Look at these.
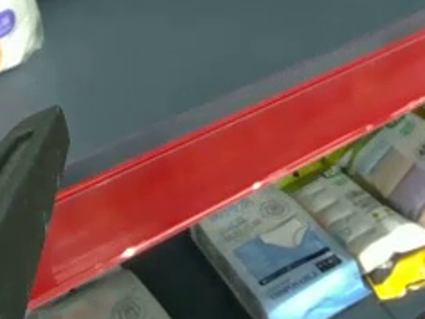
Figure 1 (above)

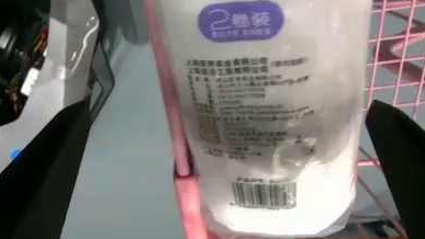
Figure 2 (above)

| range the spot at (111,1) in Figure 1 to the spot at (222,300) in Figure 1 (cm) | 41.8 |
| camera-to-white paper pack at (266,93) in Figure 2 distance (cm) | 12.6 |
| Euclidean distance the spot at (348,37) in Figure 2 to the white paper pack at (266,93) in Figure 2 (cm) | 3.2 |
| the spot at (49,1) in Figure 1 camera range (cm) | 36.1 |
